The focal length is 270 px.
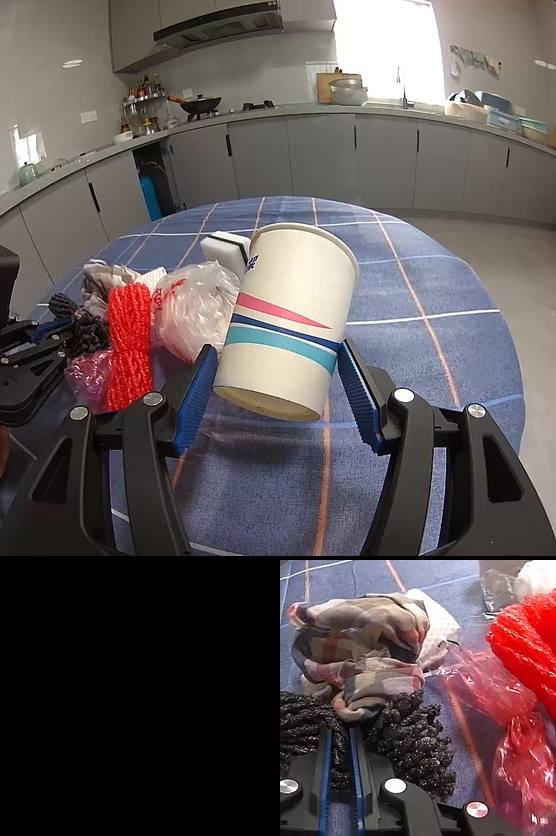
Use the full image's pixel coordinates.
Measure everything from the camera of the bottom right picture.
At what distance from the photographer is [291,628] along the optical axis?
0.682 feet

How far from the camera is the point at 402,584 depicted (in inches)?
9.10

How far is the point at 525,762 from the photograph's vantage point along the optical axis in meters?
0.10

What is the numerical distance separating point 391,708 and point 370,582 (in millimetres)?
171

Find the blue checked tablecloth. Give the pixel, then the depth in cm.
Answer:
(338, 567), 26.0 cm

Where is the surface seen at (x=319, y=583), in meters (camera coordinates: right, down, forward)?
(-0.098, -0.120, 0.245)

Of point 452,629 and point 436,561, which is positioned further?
point 436,561

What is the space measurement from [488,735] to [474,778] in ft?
0.08

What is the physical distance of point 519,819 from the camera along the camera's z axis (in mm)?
89

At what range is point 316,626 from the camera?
0.406 ft

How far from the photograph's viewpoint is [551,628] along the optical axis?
0.312 ft

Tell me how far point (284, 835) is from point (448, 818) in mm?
49

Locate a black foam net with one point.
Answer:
(286, 727)

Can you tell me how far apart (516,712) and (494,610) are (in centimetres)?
8.3

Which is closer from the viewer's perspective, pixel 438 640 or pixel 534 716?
pixel 534 716

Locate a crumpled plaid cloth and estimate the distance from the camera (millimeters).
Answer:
[360,645], 127 millimeters

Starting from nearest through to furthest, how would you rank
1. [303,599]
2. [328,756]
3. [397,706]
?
[328,756], [397,706], [303,599]

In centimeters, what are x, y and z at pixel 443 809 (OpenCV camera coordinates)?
(1.0, 3.6, 8.2)

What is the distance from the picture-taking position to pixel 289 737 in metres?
0.11

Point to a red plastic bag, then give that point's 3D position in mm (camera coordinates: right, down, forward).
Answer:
(506, 697), at (42, 1, 120)

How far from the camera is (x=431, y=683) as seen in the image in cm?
16.6
